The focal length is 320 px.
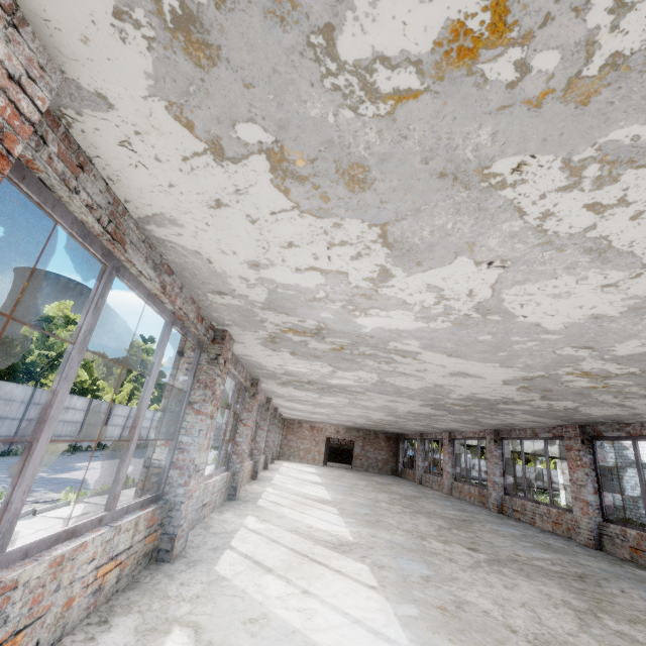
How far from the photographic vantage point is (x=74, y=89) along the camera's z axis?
1.64m

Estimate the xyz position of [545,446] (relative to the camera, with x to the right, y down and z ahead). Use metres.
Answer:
(7.75, 4.30, 11.24)

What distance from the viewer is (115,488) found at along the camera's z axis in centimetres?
322

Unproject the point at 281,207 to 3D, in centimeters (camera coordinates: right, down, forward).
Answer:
(-30, -82, 228)

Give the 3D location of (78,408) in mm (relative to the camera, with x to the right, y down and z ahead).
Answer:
(-18045, 6288, 23812)

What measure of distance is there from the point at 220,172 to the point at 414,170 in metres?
1.19

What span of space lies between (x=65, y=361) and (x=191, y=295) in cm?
183

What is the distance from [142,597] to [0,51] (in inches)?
173

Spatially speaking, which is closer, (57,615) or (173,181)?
(173,181)

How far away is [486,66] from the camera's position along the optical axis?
1.31m

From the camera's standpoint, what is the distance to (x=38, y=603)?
2.22 metres

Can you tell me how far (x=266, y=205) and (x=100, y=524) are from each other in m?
3.27

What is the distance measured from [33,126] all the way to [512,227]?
2.69 metres

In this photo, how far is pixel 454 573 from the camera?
17.2 ft

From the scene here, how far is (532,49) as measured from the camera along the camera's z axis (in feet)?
4.07

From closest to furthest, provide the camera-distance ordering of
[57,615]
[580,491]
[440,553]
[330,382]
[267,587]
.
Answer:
[57,615], [267,587], [440,553], [330,382], [580,491]

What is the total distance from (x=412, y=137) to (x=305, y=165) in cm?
61

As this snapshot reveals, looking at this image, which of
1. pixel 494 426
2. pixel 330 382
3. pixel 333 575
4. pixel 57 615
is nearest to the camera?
pixel 57 615

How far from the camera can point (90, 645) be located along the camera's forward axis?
2506 millimetres

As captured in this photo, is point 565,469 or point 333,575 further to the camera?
point 565,469

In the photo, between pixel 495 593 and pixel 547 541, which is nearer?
pixel 495 593

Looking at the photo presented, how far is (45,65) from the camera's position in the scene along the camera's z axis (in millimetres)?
1481

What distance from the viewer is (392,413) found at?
43.7ft
